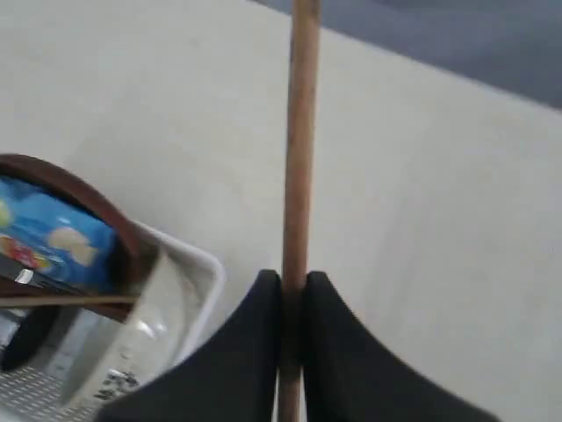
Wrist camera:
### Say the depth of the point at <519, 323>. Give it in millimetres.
383 millimetres, roughly.

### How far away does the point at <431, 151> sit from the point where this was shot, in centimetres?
It's 42.5 centimetres away.

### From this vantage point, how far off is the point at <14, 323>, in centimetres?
The camera is 32.4 centimetres from the point at <14, 323>.

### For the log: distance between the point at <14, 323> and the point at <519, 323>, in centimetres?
I get 41.1 centimetres.

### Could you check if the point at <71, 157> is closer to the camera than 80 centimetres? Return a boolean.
true

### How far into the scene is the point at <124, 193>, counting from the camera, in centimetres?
Around 41.0 centimetres.

